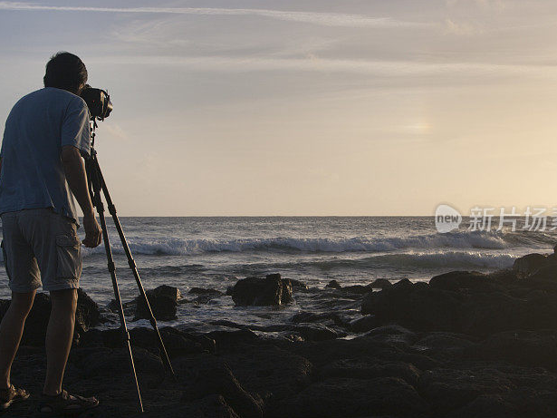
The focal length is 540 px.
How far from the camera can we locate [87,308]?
8592 mm

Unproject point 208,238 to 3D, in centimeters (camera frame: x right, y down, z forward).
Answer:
(-433, 187, 3356)

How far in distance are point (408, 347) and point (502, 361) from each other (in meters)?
1.05

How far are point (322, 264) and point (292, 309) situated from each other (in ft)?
34.0

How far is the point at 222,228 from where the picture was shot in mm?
46745

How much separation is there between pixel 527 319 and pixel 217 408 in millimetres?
4590

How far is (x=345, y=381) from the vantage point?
3.97 metres

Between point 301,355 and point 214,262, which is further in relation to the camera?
point 214,262

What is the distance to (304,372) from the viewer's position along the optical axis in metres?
4.36

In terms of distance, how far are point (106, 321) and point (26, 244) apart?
6.38 m

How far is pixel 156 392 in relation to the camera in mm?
3783

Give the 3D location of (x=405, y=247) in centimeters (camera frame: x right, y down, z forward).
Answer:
(723, 218, 3094)

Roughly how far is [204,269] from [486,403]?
53.1 feet

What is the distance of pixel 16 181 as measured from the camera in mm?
3120

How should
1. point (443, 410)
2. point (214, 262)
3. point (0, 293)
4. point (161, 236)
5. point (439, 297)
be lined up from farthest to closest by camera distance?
1. point (161, 236)
2. point (214, 262)
3. point (0, 293)
4. point (439, 297)
5. point (443, 410)

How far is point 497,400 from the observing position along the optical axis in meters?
3.37

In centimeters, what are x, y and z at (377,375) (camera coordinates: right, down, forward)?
(76, 128, 414)

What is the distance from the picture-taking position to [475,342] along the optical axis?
5.85 metres

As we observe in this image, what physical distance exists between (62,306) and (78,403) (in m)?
0.58

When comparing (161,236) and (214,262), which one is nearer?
(214,262)

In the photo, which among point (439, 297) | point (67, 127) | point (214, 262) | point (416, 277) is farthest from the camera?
point (214, 262)

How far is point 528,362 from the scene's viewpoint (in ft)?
15.3

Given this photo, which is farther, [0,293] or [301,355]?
[0,293]
